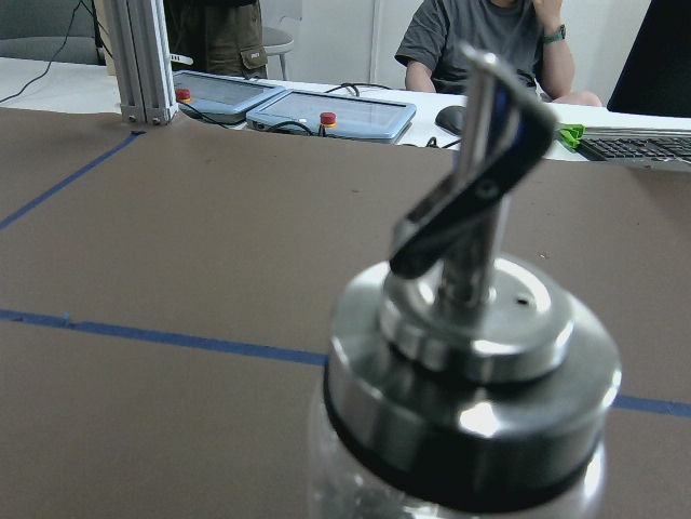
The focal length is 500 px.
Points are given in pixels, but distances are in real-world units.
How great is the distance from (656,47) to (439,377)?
2.407 feet

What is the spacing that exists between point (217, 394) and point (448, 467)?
23.3cm

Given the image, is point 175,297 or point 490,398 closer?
point 490,398

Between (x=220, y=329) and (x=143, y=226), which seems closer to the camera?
(x=220, y=329)

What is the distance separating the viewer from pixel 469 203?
7.7 cm

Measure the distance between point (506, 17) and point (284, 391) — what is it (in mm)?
1576

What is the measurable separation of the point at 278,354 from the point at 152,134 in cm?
43.5

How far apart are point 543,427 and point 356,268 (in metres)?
0.331

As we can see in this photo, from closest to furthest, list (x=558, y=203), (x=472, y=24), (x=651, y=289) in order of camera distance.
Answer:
1. (x=651, y=289)
2. (x=558, y=203)
3. (x=472, y=24)

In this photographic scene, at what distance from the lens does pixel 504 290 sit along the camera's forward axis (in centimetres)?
9.1

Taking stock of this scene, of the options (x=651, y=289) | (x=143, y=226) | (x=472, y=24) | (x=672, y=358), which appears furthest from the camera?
(x=472, y=24)

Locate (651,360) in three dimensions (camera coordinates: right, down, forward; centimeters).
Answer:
(20.1, 6.8, 32.9)

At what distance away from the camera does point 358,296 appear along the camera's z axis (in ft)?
0.329

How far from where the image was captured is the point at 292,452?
0.843 ft

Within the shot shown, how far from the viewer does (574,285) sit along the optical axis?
15.68 inches

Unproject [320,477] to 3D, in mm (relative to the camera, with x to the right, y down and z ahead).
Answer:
(-5, 44, 99)

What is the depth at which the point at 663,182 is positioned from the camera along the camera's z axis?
58.9 centimetres

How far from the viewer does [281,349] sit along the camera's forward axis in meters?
0.320

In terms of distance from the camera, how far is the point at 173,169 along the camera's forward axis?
55.2 centimetres

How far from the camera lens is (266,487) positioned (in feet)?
0.788

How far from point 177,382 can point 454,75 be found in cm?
148.2

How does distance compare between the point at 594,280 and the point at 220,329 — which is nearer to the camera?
the point at 220,329

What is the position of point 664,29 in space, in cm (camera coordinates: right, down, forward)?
(40.0, -28.7, 62.4)
